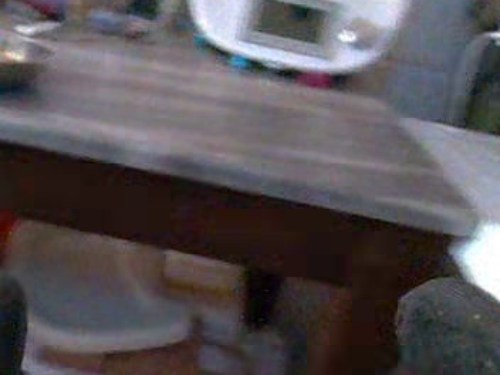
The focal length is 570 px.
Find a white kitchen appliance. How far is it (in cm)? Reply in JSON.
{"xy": [333, 22], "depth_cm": 73.1}
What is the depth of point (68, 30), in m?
0.747
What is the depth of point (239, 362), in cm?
93.4
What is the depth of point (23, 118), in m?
0.423
